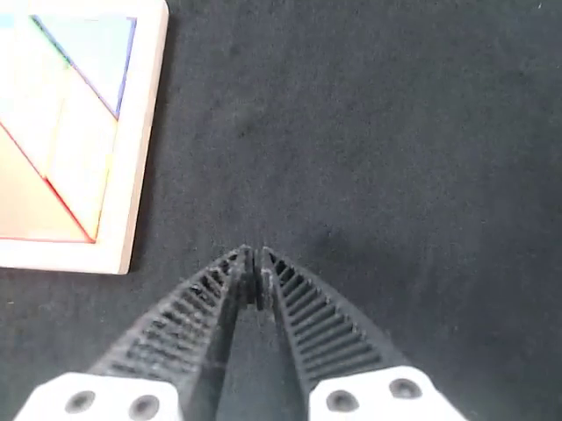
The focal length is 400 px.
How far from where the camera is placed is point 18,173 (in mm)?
157

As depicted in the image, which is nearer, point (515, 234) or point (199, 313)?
point (199, 313)

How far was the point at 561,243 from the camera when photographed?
14.8cm

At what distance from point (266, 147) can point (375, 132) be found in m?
0.044

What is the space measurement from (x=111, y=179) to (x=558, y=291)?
0.170 m

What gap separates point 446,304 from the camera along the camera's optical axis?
0.144 m

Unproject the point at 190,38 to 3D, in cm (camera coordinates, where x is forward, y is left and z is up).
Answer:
(17.5, 3.7, 7.3)

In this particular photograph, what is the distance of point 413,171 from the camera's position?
0.157 meters

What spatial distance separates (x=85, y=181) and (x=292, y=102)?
88 millimetres

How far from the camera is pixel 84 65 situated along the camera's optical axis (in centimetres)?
17.0

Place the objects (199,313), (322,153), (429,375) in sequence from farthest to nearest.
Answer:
(322,153) > (429,375) > (199,313)

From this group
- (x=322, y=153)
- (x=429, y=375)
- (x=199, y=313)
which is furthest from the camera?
(x=322, y=153)

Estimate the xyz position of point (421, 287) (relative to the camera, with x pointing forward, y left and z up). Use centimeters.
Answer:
(14.5, -5.3, -3.0)

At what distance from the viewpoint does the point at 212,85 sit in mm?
169

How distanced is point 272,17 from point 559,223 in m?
0.143

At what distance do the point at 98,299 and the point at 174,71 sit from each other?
3.85 inches

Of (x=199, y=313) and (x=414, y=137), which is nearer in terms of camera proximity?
(x=199, y=313)

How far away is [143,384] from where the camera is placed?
0.074m

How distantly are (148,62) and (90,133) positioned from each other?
1.50 inches

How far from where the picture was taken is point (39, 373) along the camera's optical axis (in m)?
0.143

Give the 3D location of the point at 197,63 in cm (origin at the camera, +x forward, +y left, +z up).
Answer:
(17.2, 3.4, 6.1)

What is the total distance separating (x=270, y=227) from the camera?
154mm
